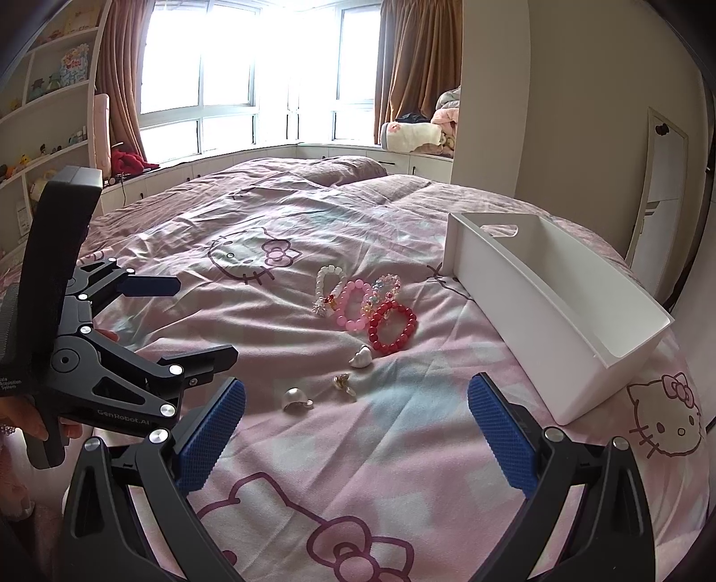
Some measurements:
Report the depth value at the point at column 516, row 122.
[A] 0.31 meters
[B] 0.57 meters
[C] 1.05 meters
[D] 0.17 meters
[C] 1.05 meters

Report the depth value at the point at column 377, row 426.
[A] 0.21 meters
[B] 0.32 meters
[A] 0.21 meters

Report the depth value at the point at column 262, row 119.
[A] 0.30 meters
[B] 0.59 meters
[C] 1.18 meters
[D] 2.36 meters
[D] 2.36 meters

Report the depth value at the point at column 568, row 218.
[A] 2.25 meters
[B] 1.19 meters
[B] 1.19 meters

